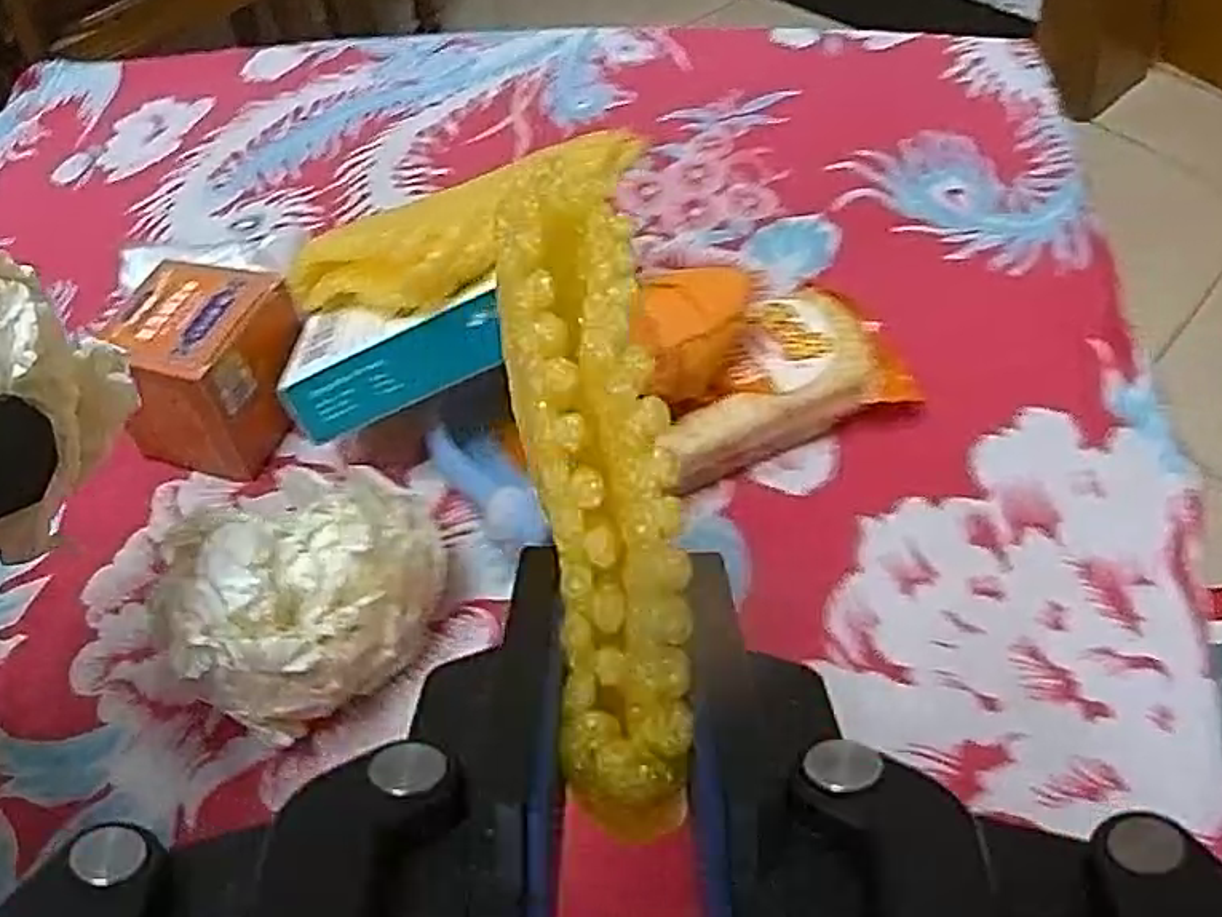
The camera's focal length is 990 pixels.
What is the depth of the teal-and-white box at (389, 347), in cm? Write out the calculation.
True size ≈ 2.5 cm
Endpoints: (375, 312), (413, 404)
Size in the image = sqrt((413 - 375)^2 + (404 - 312)^2) = 100 px
Distance from the camera = focal length * true size / size in the image = 990 * 2.5 / 100 = 24.8 cm
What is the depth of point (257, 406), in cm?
26.1
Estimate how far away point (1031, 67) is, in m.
0.392
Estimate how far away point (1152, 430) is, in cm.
24.1
